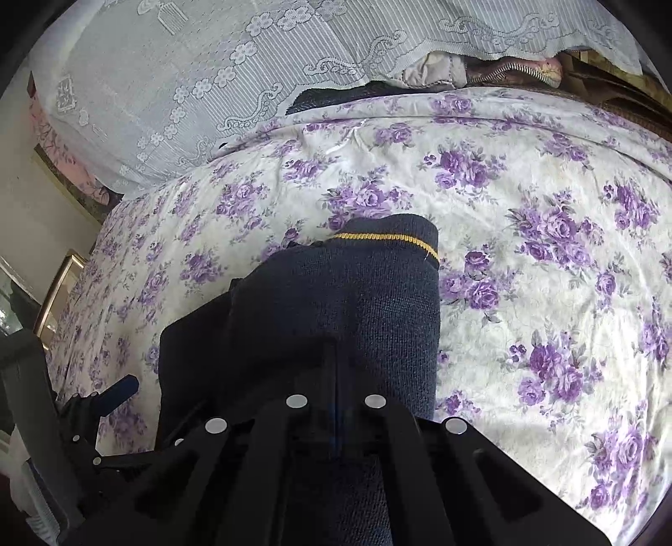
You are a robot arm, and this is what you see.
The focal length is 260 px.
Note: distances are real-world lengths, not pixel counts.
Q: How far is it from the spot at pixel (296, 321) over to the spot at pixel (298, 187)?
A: 6.9 in.
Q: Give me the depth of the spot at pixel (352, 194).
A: 8.6 in.
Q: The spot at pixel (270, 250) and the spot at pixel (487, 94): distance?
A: 12.1 in.
